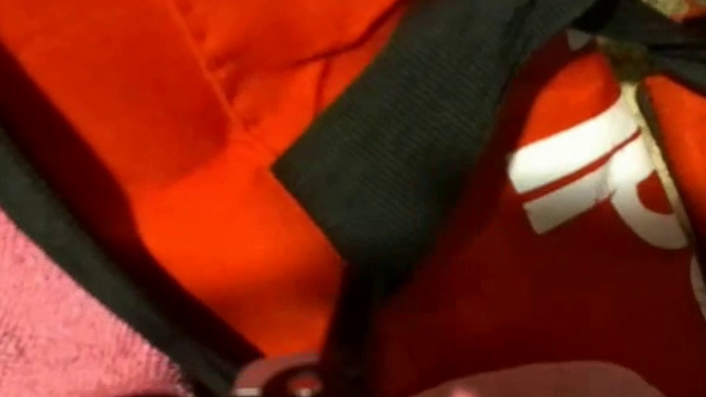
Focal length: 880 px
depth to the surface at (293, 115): 0.172 metres
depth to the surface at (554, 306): 0.199 metres
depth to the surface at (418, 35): 0.160 metres
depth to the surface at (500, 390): 0.166 metres
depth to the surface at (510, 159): 0.200 metres
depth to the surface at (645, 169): 0.221 metres
